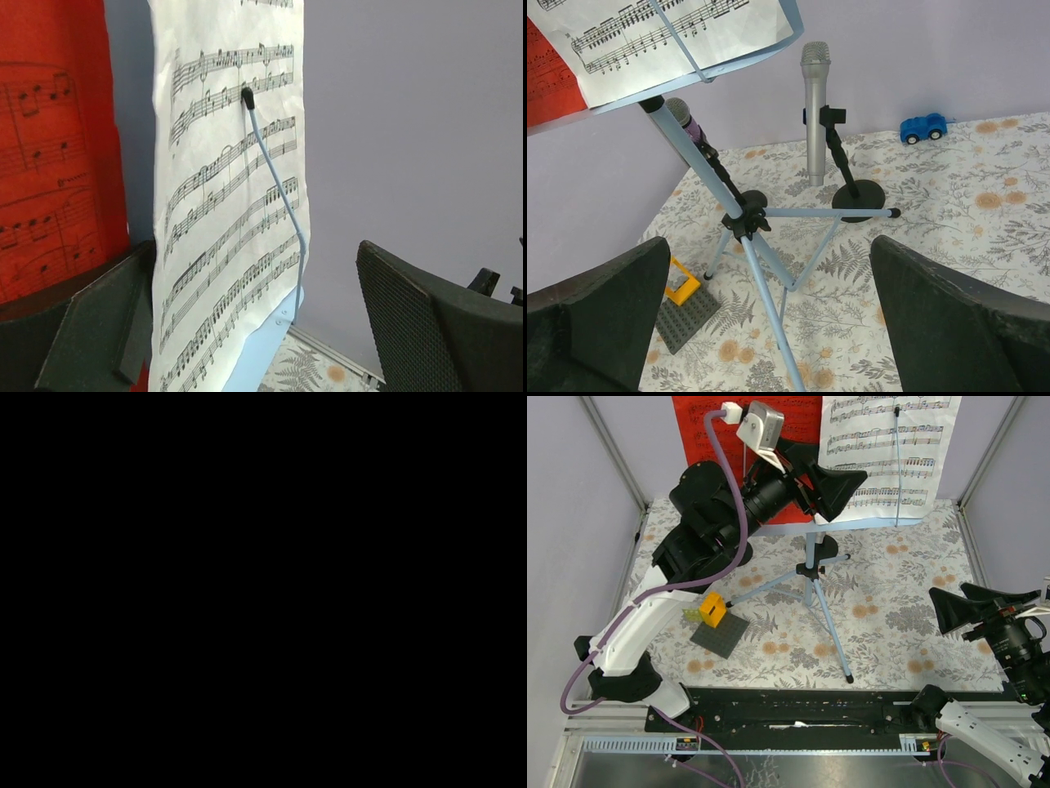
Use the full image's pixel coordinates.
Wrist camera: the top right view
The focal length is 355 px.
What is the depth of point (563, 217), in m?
0.894
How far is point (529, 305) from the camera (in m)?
0.076
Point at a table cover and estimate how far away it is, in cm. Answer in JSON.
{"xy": [1011, 213], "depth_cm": 57.5}
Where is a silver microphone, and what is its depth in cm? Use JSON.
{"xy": [814, 122], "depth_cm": 58.5}
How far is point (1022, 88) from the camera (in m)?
0.679
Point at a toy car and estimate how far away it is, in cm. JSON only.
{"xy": [922, 127], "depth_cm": 76.7}
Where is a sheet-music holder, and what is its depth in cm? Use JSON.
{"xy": [700, 163], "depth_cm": 42.5}
